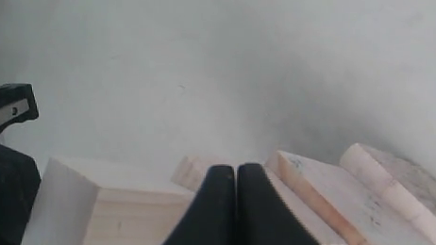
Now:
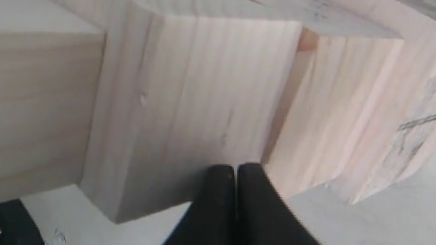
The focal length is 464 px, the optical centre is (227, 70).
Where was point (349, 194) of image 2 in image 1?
out of view
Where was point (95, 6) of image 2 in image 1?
hidden
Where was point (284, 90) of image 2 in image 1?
out of view
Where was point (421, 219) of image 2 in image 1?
out of view
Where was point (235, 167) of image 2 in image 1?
on the gripper
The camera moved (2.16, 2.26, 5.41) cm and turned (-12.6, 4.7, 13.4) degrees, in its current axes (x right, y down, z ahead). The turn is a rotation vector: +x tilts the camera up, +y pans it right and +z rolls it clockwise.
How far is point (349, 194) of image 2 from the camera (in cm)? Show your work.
Same point in image 1: out of view, so can't triangulate
Estimated depth ≈ 18.8 cm
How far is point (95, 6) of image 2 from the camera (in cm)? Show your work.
Same point in image 1: hidden, so can't triangulate
Estimated depth ≈ 10.7 cm
